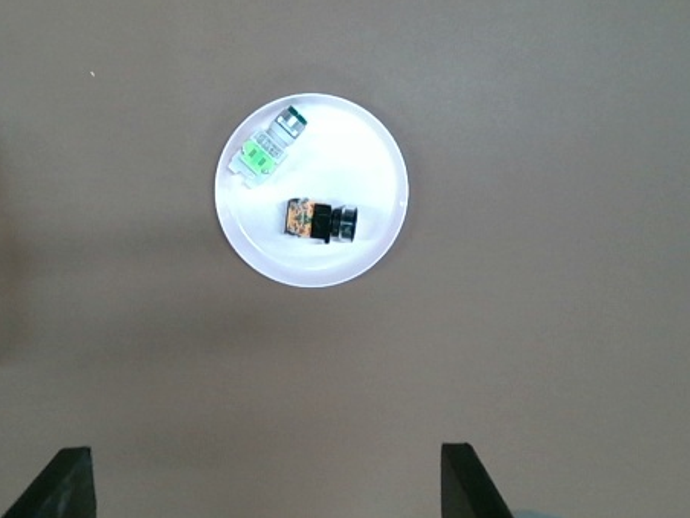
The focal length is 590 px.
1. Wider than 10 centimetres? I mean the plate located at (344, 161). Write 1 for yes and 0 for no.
1
